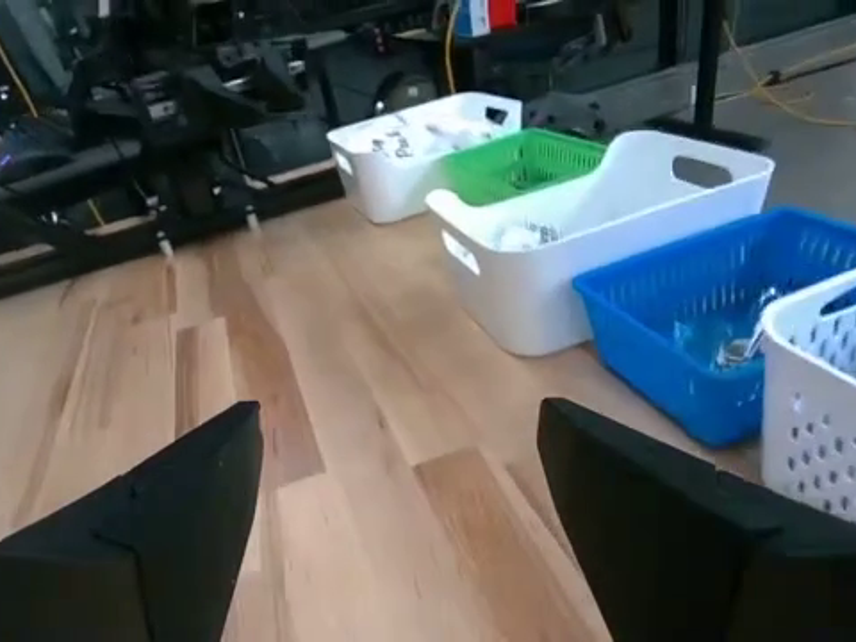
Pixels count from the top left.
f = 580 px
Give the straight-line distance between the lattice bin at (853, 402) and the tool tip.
17.1 cm

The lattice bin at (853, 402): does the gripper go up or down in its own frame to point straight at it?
down

